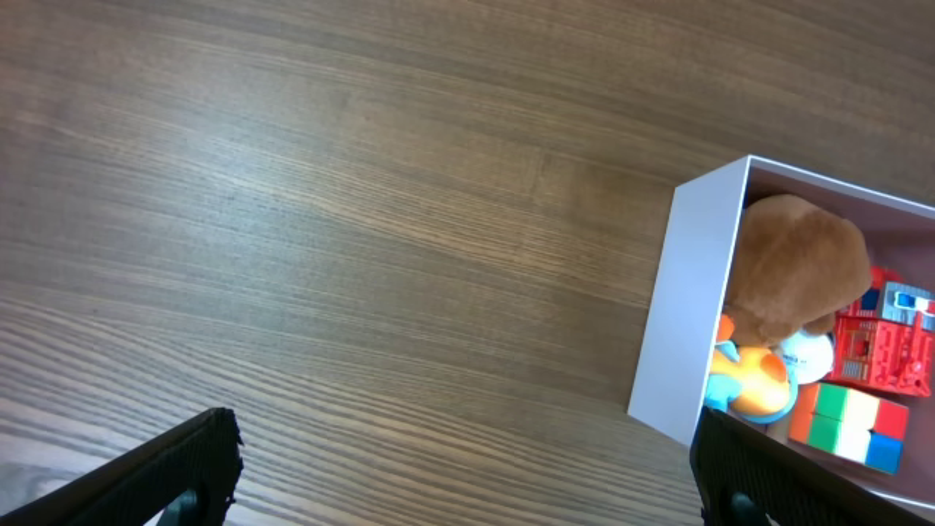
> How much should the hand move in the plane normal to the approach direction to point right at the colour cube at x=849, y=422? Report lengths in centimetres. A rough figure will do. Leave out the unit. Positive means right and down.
(27, 18)
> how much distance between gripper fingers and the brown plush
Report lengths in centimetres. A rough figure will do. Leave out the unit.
31
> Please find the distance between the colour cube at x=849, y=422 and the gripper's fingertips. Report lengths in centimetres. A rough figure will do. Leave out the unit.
38
